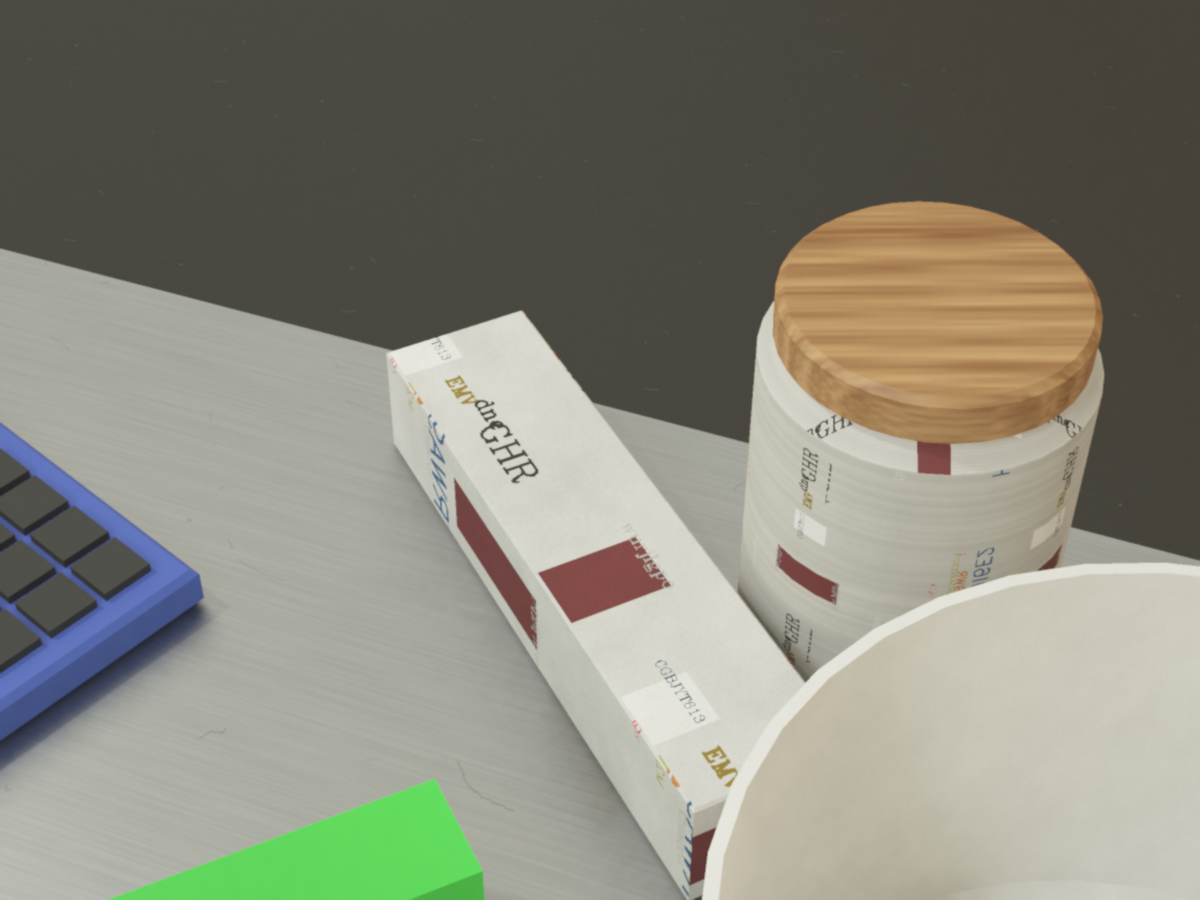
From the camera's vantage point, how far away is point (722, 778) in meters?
0.493

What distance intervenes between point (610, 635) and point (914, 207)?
0.448ft

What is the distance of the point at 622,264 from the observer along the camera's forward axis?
213.9 centimetres

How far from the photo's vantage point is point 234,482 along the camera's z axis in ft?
2.044

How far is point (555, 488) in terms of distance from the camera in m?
0.567

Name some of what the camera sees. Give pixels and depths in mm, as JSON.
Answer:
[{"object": "box", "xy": [593, 576], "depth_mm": 542}]

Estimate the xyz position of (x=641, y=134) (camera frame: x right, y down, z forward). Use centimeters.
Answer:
(4.8, -36.3, 231.5)

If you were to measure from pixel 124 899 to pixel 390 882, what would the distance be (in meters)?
0.061

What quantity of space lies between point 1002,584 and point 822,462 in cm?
6.8

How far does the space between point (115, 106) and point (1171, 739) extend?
205.6cm

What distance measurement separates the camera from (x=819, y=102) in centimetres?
236.5

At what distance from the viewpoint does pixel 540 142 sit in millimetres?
2302

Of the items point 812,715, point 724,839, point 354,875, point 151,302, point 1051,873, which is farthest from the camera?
point 151,302

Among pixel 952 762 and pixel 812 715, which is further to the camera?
pixel 952 762

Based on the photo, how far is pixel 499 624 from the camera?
1.906ft

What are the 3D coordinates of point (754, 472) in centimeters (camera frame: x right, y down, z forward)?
(4.0, 0.6, 52.5)

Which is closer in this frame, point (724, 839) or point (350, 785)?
point (724, 839)

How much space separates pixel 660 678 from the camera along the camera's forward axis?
517 mm
